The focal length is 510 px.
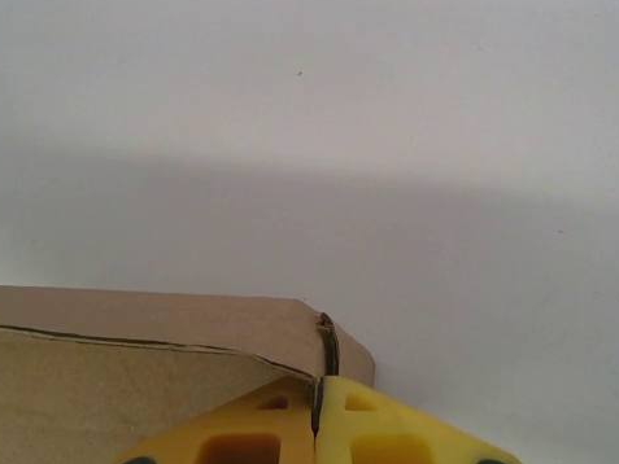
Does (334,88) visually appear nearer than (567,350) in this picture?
No

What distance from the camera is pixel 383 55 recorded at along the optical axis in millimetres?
256

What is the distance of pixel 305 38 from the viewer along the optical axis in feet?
0.888

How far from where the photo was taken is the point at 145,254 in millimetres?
243

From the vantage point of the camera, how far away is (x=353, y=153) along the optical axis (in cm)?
23.9

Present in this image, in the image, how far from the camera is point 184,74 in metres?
0.279

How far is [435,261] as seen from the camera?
213 mm

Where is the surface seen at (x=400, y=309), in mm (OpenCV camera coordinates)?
(37, 32, 209)

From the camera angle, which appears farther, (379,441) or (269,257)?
(269,257)

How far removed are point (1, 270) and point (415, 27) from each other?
245mm

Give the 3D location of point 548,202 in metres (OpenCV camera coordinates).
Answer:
(0.101, -0.012, 0.212)

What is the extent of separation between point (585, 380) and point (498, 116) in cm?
11.9

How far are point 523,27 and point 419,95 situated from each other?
6.3 centimetres

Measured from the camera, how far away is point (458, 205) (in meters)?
0.219

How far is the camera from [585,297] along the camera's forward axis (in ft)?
0.641

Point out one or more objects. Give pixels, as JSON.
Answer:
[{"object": "box", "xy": [94, 362]}]

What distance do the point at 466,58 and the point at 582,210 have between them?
0.093 metres

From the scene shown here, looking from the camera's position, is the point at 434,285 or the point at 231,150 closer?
the point at 434,285
